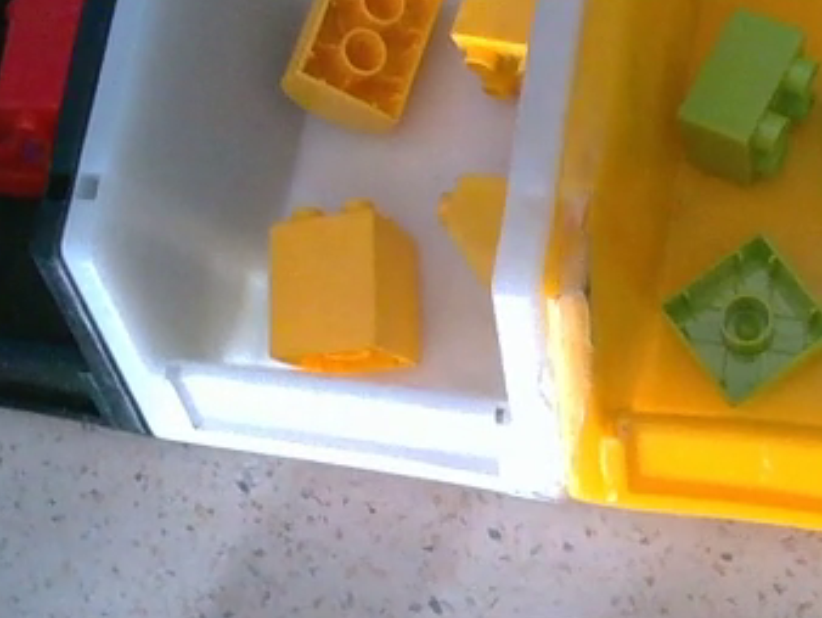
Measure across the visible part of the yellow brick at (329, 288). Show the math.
Real size: about 4.1 cm
Edge pixels: (271, 288), (419, 288)
Apparent size = 419 - 271 = 148 px
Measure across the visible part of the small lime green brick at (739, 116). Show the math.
Real size: about 4.0 cm
Edge pixels: (711, 171), (788, 25)
Apparent size = sqrt((788 - 711)^2 + (171 - 25)^2) = 165 px
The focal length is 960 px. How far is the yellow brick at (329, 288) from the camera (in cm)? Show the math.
Depth = focal length * real size / apparent size = 960 * 4.1 / 148 = 26.6 cm
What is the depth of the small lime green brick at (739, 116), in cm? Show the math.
Depth = focal length * real size / apparent size = 960 * 4.0 / 165 = 23.3 cm
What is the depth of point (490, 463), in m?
0.234
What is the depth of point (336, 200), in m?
0.296
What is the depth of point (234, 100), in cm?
27.0
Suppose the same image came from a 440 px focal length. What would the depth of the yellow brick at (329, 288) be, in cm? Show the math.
Depth = focal length * real size / apparent size = 440 * 4.1 / 148 = 12.2 cm
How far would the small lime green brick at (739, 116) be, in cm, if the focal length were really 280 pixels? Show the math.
Depth = focal length * real size / apparent size = 280 * 4.0 / 165 = 6.8 cm
